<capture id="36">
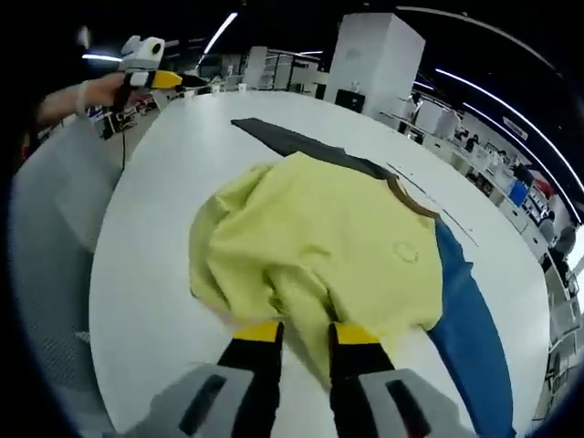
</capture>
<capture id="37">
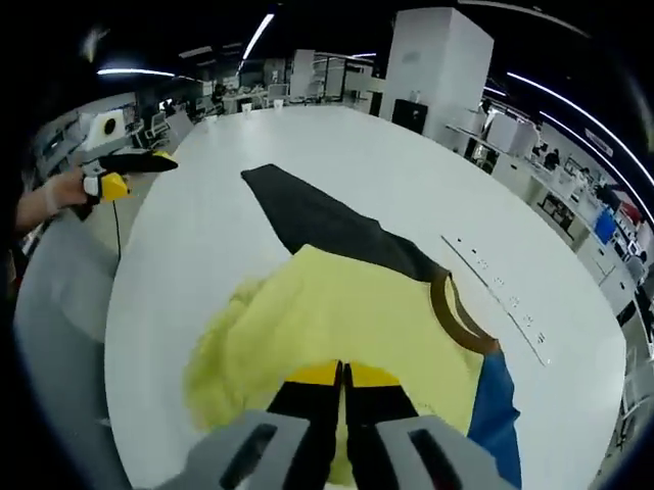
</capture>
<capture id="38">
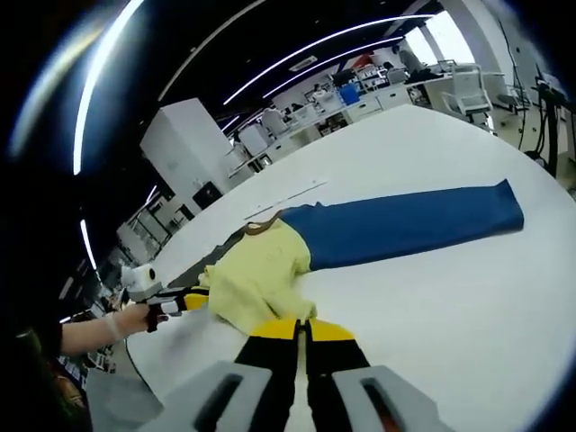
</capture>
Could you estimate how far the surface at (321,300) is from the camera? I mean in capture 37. Its depth is about 23cm.
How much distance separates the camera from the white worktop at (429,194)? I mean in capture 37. It's about 45cm away.
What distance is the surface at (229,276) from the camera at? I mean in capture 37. It's 24cm away.
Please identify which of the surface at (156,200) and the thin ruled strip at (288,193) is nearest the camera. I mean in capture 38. That would be the thin ruled strip at (288,193).
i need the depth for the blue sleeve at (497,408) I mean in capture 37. 14cm or so.
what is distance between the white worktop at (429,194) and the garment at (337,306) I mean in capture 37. About 36cm, straight-line.
